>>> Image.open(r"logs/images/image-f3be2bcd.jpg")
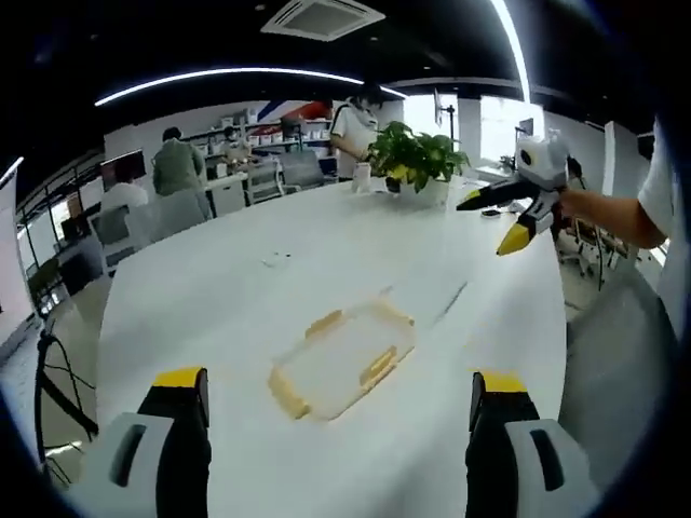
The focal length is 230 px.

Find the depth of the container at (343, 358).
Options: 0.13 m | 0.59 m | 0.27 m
0.27 m
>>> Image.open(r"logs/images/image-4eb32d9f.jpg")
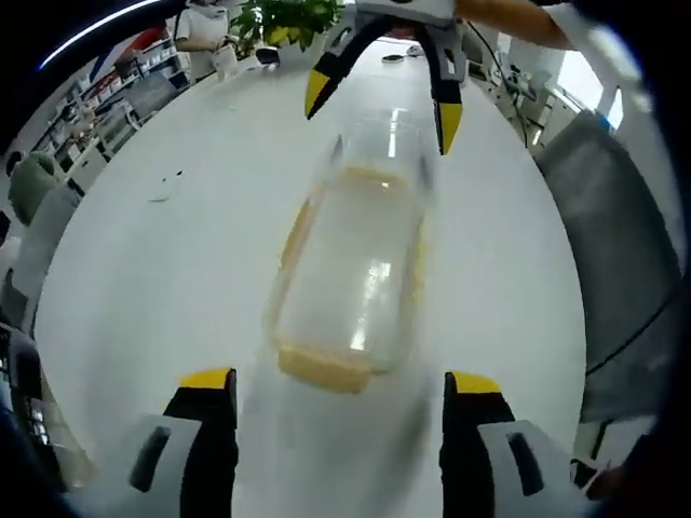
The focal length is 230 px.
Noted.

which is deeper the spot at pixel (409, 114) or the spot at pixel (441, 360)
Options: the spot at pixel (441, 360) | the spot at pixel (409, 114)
the spot at pixel (409, 114)
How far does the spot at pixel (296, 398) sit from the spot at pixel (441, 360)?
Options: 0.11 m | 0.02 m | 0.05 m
0.11 m
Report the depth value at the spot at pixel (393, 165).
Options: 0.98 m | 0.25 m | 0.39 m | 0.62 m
0.25 m
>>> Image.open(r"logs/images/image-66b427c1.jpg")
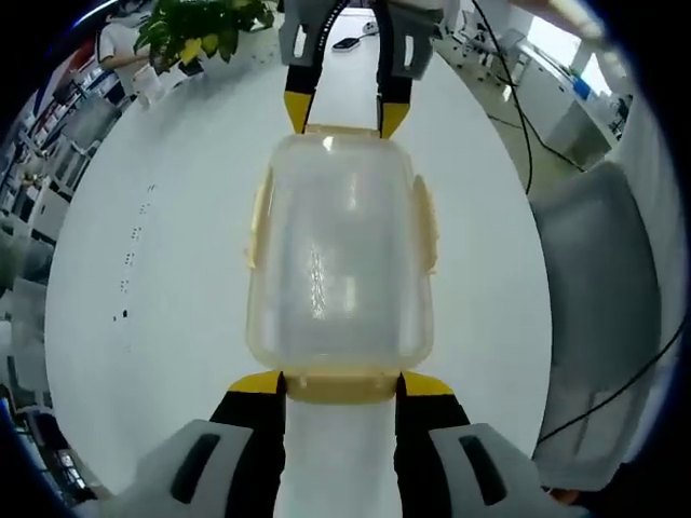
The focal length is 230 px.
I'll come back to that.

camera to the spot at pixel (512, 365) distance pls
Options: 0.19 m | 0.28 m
0.19 m
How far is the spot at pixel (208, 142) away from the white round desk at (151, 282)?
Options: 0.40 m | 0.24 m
0.24 m
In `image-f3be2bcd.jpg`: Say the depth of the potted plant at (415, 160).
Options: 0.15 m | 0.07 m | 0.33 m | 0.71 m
0.71 m
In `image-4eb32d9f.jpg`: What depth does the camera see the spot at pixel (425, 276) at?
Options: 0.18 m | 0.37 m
0.18 m
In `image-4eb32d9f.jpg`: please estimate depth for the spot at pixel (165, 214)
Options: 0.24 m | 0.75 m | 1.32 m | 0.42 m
0.24 m
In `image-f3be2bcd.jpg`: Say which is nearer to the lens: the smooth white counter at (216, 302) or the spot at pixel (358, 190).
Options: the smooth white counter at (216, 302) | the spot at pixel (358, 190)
the smooth white counter at (216, 302)
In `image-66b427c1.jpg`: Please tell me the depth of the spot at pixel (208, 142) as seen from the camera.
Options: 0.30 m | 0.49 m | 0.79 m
0.30 m
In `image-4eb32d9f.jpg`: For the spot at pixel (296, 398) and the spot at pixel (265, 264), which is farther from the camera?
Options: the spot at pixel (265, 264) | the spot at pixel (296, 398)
the spot at pixel (265, 264)
